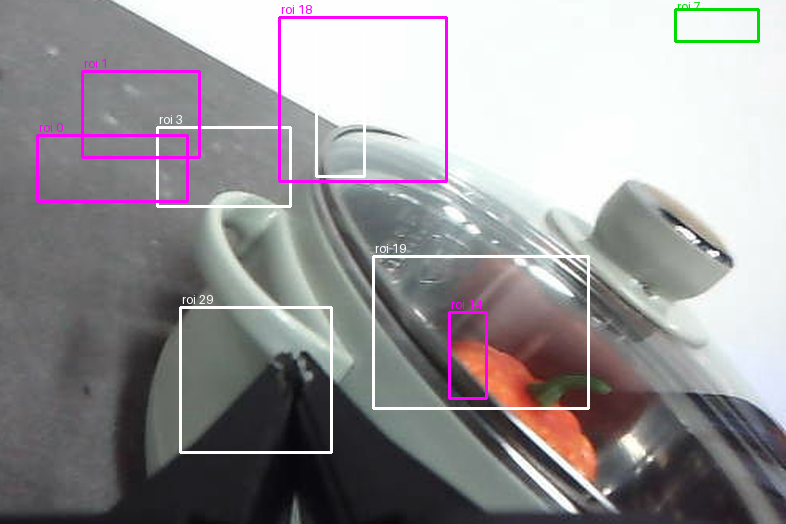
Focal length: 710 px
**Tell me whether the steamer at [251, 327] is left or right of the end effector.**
Left, as far as I can tell.

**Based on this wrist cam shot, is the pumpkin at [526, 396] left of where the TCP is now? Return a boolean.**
False

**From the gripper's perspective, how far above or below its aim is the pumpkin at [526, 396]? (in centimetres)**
You need 10 centimetres down.

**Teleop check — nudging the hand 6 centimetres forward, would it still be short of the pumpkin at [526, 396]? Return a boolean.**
True

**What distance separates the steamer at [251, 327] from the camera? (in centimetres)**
It's roughly 19 centimetres from the lens.

